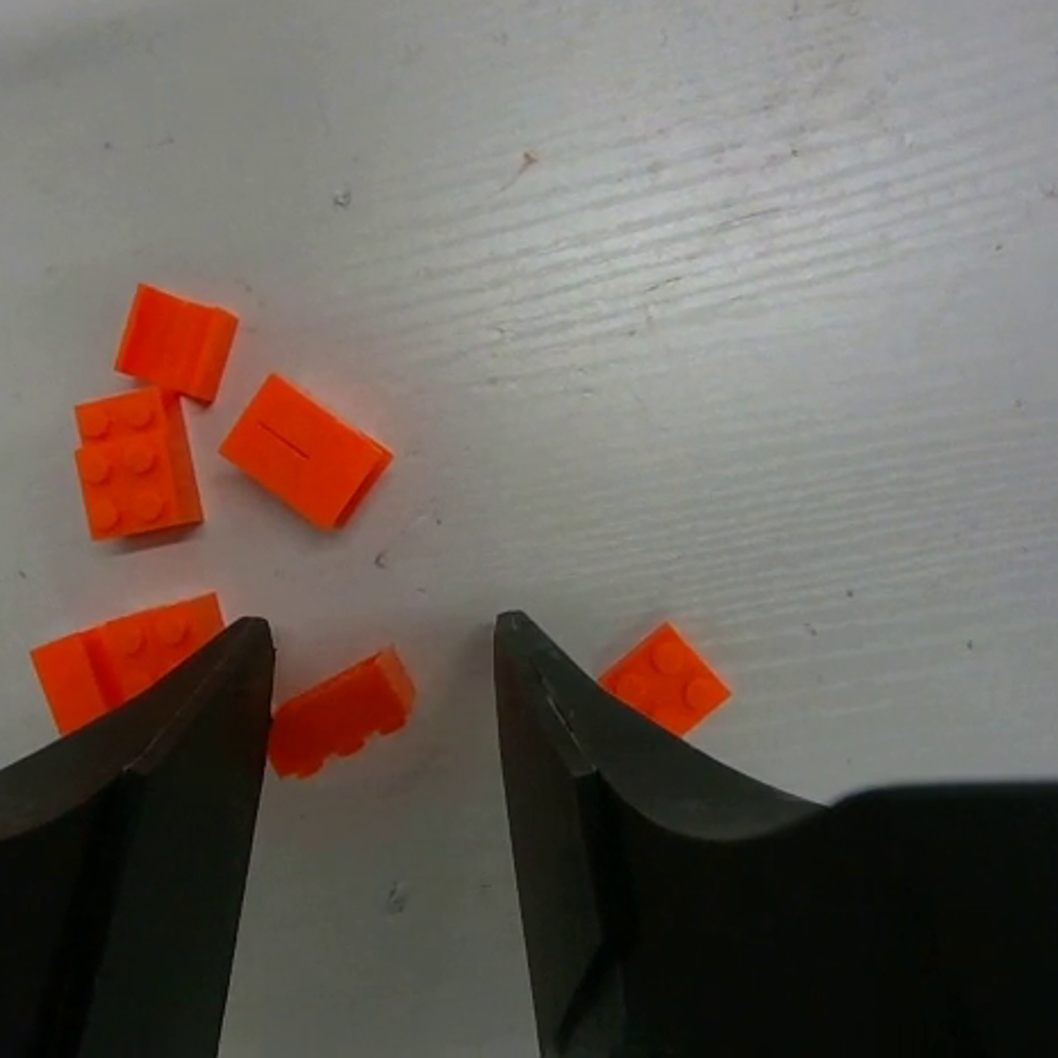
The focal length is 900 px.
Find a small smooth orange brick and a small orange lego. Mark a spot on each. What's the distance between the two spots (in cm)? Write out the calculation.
Small smooth orange brick: at (367, 699), depth ≈ 15.6 cm
Small orange lego: at (665, 681), depth ≈ 15.2 cm
Offset in the image plane ≈ 5.1 cm
Depth offset = 15.6 − 15.2 = 0.4 cm
Distance = √(offset in the image plane² + depth offset²) = √(5.1² + 0.4²) = 5.1 cm
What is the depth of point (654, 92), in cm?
15.1
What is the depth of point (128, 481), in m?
0.152
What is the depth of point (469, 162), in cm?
15.5
